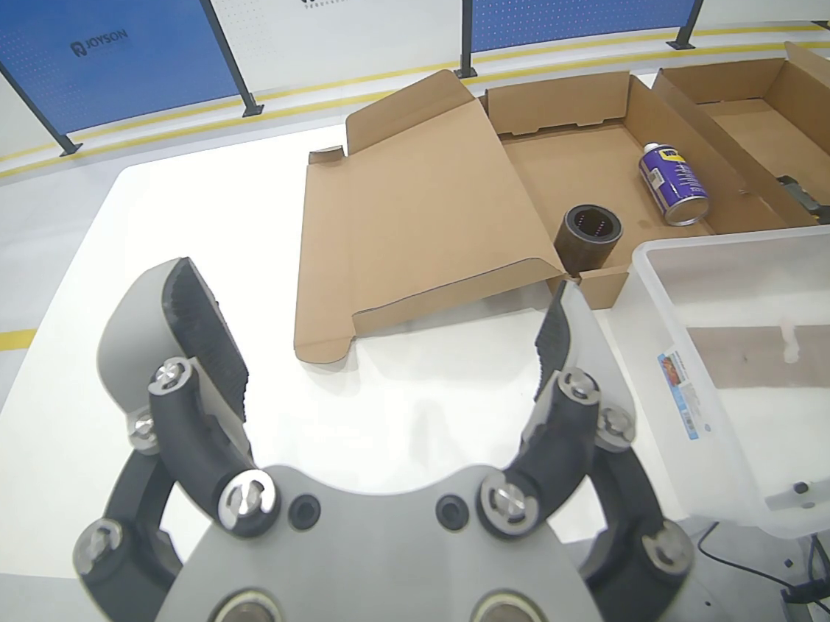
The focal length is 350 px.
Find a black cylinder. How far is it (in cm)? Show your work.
Pixel: (591, 235)
Edge pixels: (560, 225), (609, 254)
Size in pixels = sqrt((609 - 560)^2 + (254 - 225)^2) = 57 px
Real size: about 5.0 cm
Distance from the camera = focal length * real size / size in pixels = 350 * 5.0 / 57 = 30.7 cm
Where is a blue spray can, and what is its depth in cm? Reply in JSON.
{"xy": [674, 184], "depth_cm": 37.3}
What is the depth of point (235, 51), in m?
2.171
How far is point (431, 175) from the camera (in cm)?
43.6
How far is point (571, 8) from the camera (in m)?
2.049
